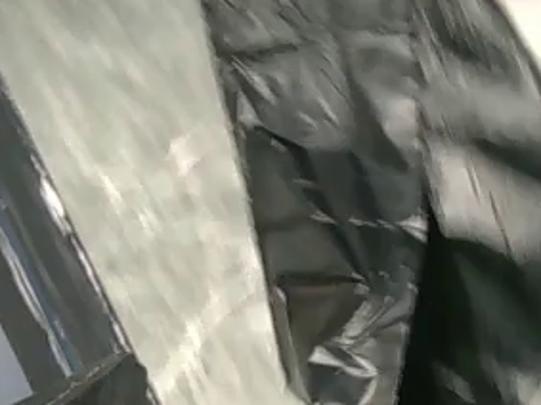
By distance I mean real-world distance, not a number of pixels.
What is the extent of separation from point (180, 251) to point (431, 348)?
17.1 centimetres

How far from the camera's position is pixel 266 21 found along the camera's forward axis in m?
0.379

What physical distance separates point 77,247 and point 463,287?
279 millimetres

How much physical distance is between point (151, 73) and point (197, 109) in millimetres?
41

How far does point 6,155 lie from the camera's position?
549mm

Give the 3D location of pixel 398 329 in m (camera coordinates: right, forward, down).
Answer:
(0.057, 0.328, 0.056)

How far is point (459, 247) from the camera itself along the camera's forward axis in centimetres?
32.9

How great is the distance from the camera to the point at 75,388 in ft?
0.414

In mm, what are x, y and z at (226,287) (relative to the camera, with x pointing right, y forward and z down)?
(-24, 427, 48)

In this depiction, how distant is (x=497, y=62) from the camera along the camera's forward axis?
309 mm

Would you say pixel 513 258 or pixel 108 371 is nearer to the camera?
pixel 108 371

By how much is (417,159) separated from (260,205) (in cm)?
9.5

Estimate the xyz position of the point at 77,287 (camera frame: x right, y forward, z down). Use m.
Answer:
(-0.126, 0.517, 0.057)

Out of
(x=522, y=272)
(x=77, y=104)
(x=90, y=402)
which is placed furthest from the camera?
(x=77, y=104)

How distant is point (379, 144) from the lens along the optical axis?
346 mm

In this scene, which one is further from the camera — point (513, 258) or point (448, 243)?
point (448, 243)

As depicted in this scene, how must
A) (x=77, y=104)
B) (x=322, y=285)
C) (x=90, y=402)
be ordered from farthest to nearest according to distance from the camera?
(x=77, y=104) → (x=322, y=285) → (x=90, y=402)

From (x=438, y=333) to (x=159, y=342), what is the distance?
19.8cm

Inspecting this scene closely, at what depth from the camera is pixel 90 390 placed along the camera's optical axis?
12.7 centimetres

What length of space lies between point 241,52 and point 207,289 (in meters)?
0.135

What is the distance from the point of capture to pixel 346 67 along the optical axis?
358mm

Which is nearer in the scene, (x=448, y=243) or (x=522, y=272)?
(x=522, y=272)

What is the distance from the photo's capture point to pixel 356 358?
340 millimetres
